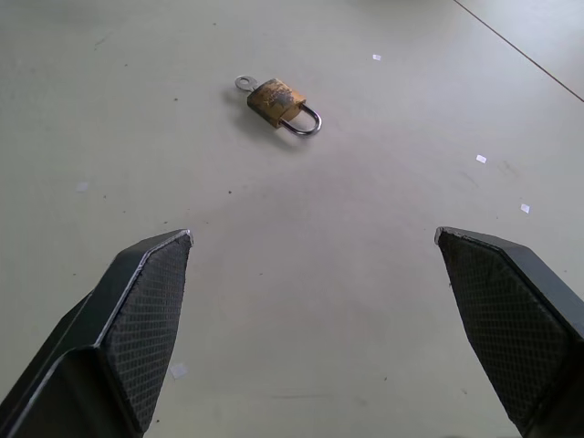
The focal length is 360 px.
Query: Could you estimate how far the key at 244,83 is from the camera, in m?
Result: Roughly 0.213 m
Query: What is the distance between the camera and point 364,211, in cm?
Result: Roughly 17.8 cm
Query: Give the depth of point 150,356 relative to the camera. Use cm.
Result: Roughly 7.1 cm
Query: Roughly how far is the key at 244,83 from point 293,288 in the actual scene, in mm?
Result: Roughly 129 mm
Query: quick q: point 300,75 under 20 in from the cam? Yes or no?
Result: Yes
